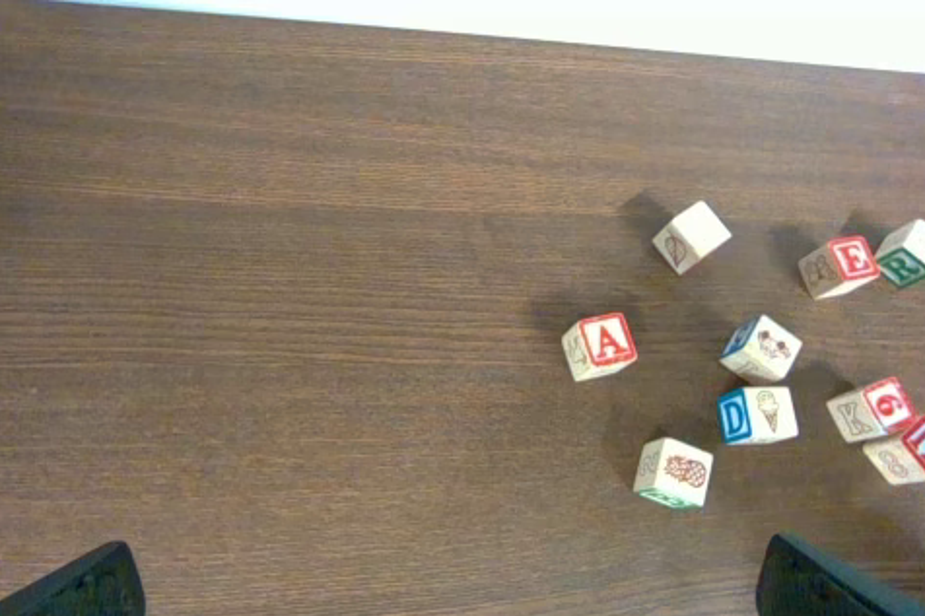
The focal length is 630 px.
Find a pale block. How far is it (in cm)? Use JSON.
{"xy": [675, 465], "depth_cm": 35.3}
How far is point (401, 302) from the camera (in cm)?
39.1
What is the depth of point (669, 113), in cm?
47.3
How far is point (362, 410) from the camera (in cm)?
36.6
